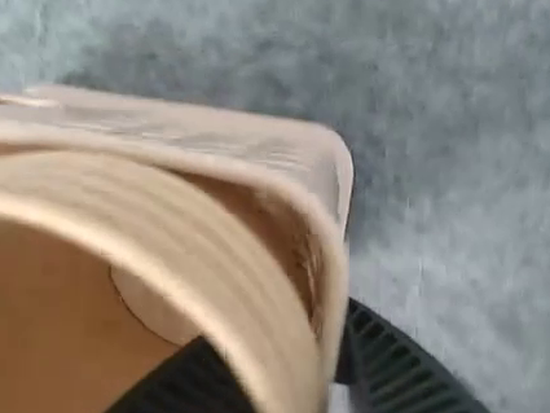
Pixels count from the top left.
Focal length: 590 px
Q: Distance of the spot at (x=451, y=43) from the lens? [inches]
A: Estimated at 9.4 in.
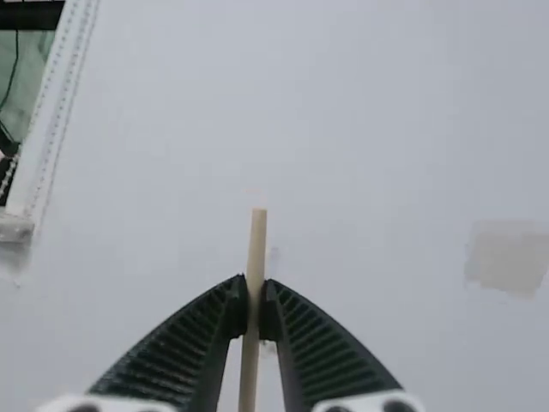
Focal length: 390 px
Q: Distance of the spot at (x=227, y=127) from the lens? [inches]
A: Estimated at 15.5 in.
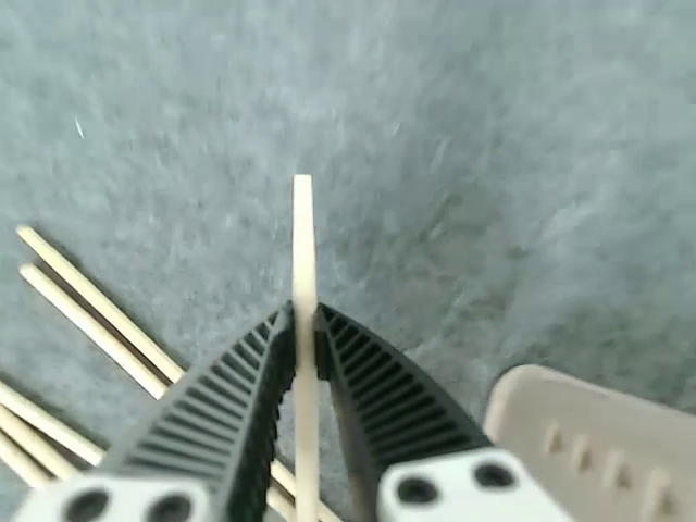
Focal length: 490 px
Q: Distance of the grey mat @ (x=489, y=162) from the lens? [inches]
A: Estimated at 9.0 in.
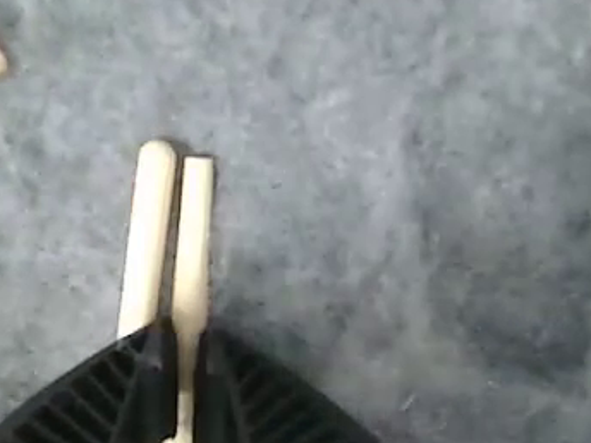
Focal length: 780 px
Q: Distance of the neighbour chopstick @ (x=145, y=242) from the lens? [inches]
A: Estimated at 4.8 in.
